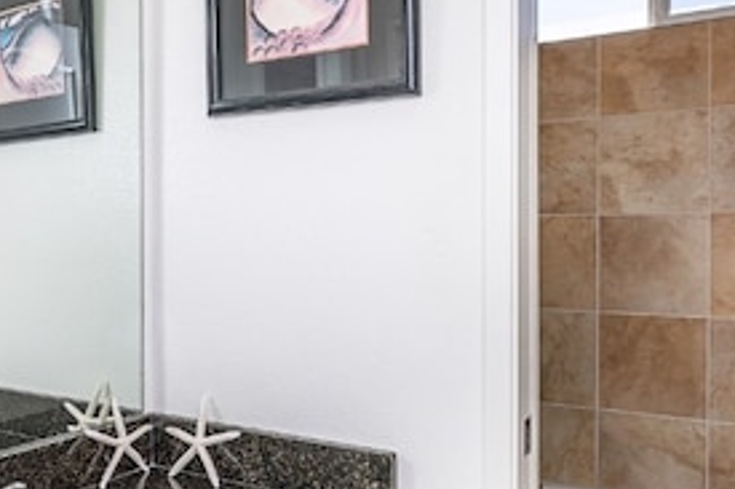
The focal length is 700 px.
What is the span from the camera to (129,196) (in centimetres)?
147

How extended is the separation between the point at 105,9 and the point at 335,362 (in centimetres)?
88

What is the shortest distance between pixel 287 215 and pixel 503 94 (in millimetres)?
466

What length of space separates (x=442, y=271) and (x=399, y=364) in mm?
189

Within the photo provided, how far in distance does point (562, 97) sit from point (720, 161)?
22.9 inches

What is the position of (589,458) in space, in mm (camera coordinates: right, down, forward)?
(804, 788, 2617)

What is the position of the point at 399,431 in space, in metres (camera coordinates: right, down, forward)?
(0.05, 0.34, 1.26)

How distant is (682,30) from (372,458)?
1958 millimetres

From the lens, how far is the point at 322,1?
130cm

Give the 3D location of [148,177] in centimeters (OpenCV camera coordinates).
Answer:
(-48, -14, 149)

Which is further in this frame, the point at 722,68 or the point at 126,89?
the point at 722,68

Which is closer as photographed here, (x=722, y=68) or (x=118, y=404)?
(x=118, y=404)

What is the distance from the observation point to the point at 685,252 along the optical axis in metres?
2.47

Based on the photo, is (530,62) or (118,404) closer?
(530,62)

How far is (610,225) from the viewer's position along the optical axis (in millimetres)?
2583

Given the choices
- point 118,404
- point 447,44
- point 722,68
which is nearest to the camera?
point 447,44

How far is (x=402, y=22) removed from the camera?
122cm

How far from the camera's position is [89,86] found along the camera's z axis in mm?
1440

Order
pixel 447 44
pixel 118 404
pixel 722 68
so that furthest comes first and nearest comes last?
pixel 722 68 > pixel 118 404 > pixel 447 44

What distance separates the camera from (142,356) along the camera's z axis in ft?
4.90

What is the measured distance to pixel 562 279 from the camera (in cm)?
267

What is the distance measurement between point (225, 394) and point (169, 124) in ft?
1.93

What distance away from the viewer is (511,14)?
1157 millimetres
